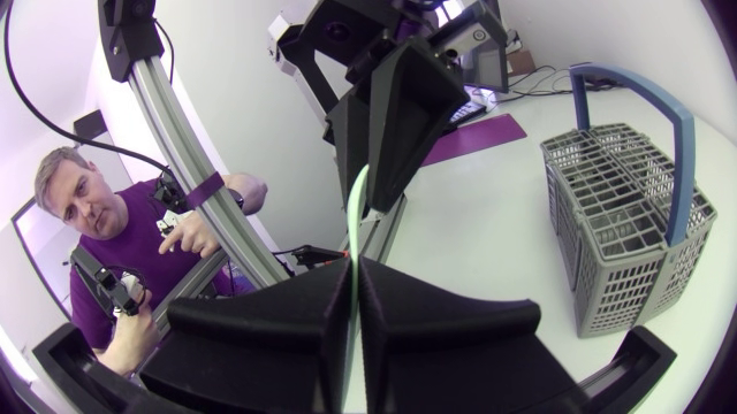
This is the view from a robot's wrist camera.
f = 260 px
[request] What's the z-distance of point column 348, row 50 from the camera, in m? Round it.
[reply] Point column 348, row 50 sits 0.16 m from the camera.
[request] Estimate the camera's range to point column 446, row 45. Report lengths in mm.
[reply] Along the camera's viewing axis, point column 446, row 45 is 118 mm out.
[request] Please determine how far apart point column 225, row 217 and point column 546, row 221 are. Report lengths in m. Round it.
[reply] Point column 225, row 217 and point column 546, row 221 are 0.42 m apart.
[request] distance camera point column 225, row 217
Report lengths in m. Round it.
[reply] From the viewpoint of this photo, point column 225, row 217 is 0.22 m away.
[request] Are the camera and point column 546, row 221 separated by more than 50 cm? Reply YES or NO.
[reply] NO
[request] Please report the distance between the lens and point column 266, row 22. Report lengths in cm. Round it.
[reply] Relative to the camera, point column 266, row 22 sits at a depth of 145 cm.
